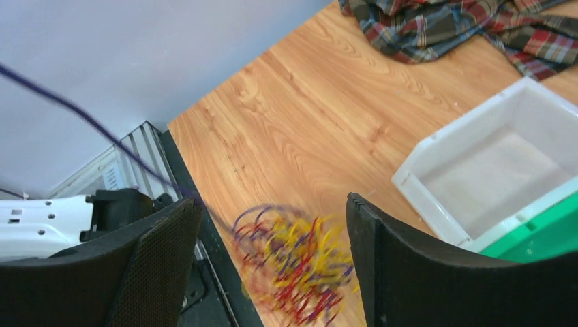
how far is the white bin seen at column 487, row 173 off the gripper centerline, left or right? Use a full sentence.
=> Laterally, the white bin seen at column 487, row 173 lies away from the gripper tips by 0.256 m right.
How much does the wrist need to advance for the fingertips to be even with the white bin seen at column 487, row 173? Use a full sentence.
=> Only counting the approach direction, the white bin seen at column 487, row 173 is forward of the fingertip plane by 0.143 m.
